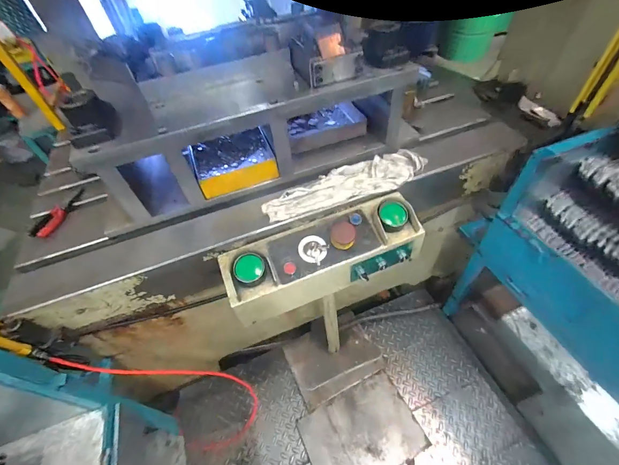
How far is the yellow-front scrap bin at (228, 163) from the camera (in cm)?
84.6
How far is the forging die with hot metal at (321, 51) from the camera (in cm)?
69.8
